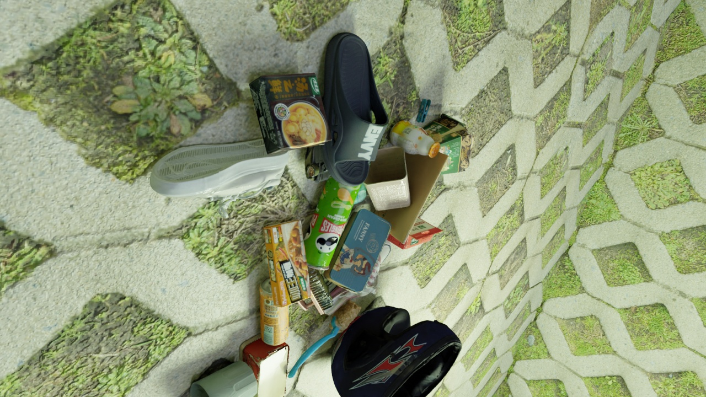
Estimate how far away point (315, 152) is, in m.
0.894
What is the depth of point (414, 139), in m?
1.046
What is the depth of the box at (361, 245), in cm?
109.2
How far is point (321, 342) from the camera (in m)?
1.145
